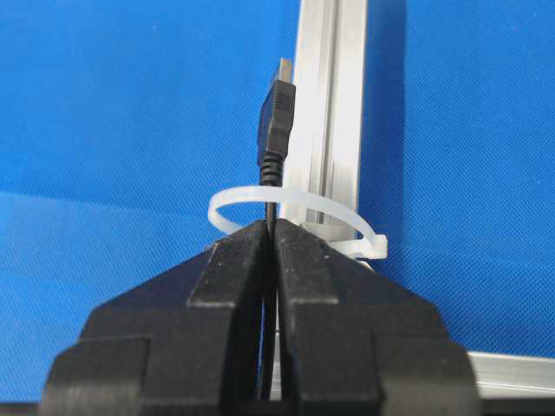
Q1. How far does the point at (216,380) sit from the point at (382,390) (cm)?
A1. 1.9

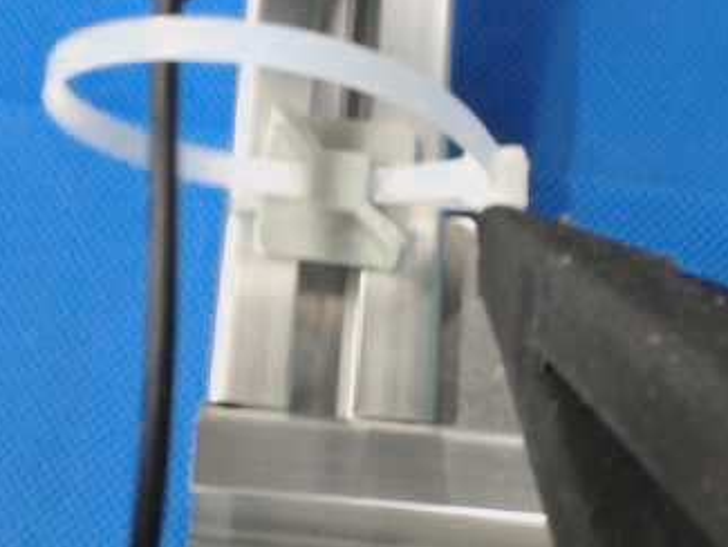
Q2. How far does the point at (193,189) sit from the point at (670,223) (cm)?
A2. 7.3

